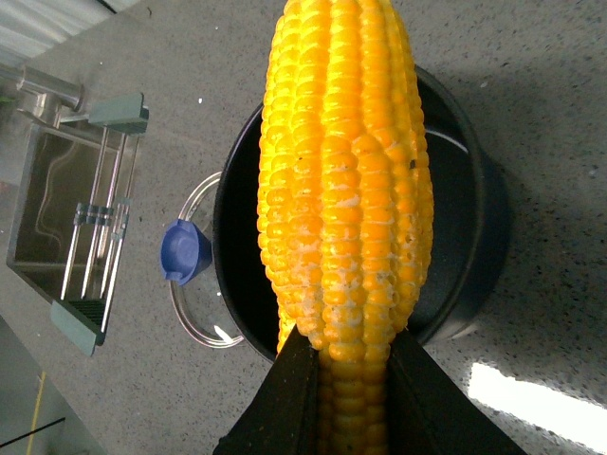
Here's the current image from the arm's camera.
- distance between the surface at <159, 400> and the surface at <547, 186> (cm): 42.4
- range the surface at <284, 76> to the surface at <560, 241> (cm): 17.9
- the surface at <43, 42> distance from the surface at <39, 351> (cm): 72.5
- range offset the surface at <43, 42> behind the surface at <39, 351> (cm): 20.3
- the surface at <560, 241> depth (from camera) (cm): 19.8
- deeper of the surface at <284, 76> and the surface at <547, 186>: surface at <547, 186>
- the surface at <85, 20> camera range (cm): 77.1
